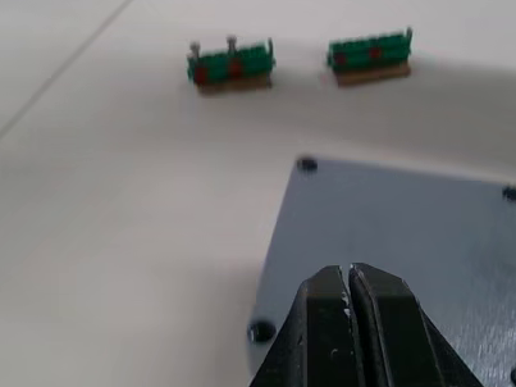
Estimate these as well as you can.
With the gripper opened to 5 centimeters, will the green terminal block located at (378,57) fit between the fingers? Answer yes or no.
yes
